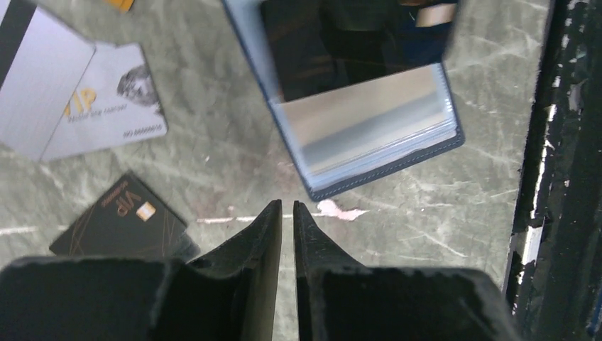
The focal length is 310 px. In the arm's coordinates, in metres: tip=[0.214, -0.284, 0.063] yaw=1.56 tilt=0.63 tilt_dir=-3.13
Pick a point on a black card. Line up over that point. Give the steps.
Black card: at (128, 226)
Going straight down, the gripper lands at: (292, 178)
Gap right in the image ≈ -0.111 m
Gap up in the image ≈ -0.034 m
Image right, in the arm's axes = (cos(yaw), sin(yaw)) = (cos(1.56), sin(1.56)) = (0.011, 1.000)
Image up, in the arm's axes = (-sin(yaw), cos(yaw)) = (-1.000, 0.011)
Move = gap right × image right + gap up × image up = -0.111 × (0.011, 1.000) + (-0.034) × (-1.000, 0.011) = (0.033, -0.111) m
Goal = tip + move = (0.214, -0.284) + (0.033, -0.111) = (0.247, -0.395) m
Length of the move = √(0.033² + (-0.111)²) = 0.116 m
Lined up before moving (within 0.02 m)? 0.116 ≥ 0.02, so no
